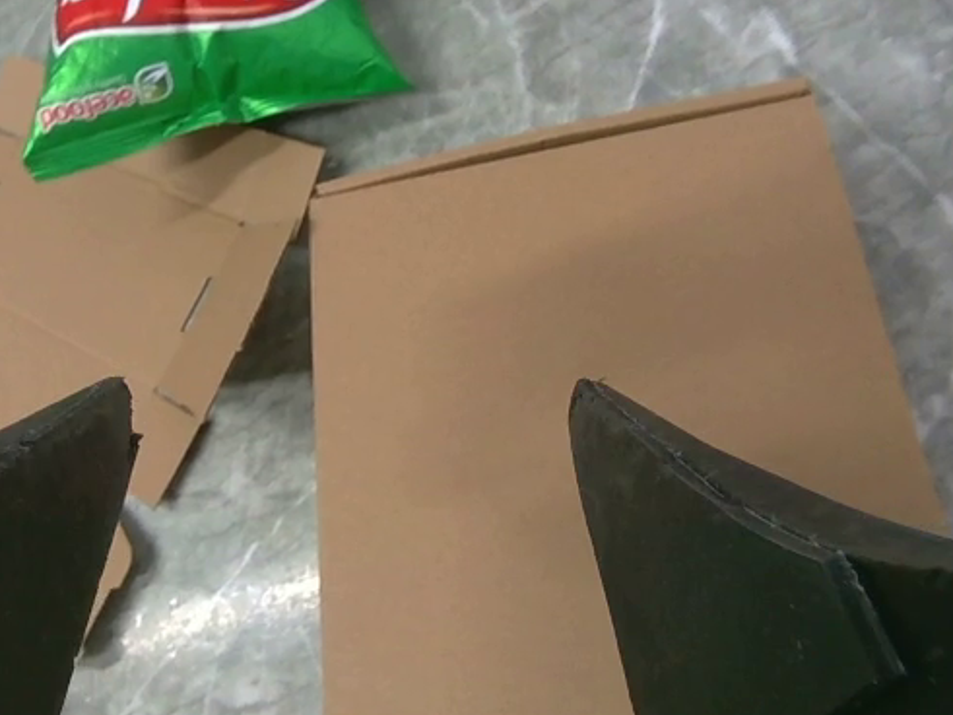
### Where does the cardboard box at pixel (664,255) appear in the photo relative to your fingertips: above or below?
above

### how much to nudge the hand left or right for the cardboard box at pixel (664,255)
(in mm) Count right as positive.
99

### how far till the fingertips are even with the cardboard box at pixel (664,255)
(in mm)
92

